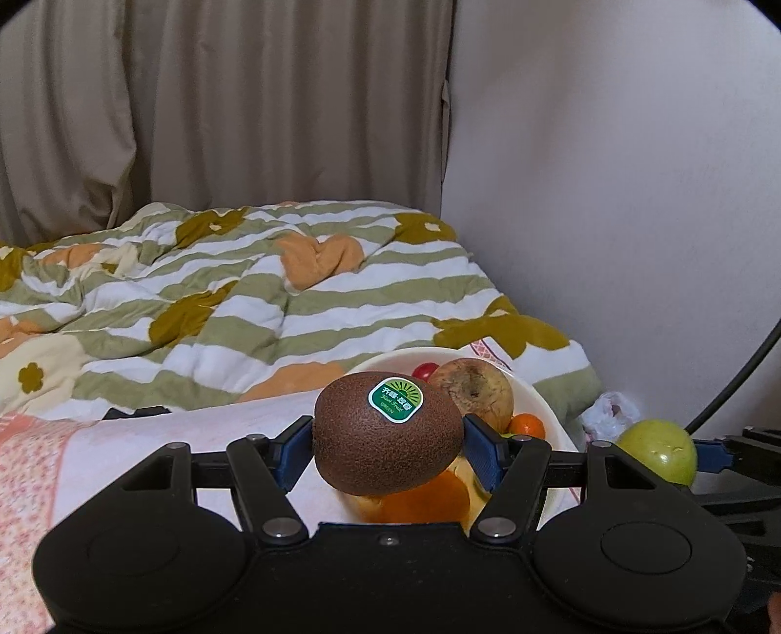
Width of the brown kiwi greater than 30 millimetres?
Answer: yes
the brown kiwi or the white fruit bowl nearer to camera
Answer: the brown kiwi
Estimate depth: the green apple. Give it in millimeters.
Answer: roughly 137 millimetres
